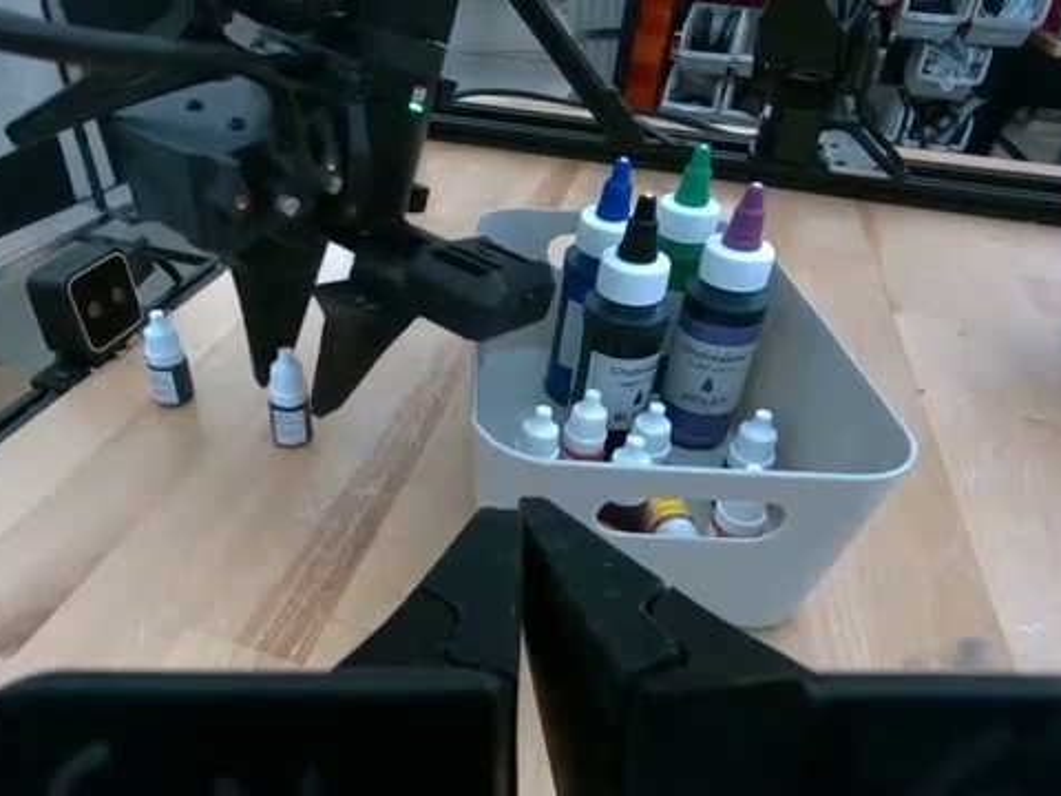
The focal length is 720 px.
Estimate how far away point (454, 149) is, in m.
0.684
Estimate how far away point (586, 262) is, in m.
0.316
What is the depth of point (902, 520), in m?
0.304
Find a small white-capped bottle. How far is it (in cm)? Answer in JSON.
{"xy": [290, 407], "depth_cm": 32.1}
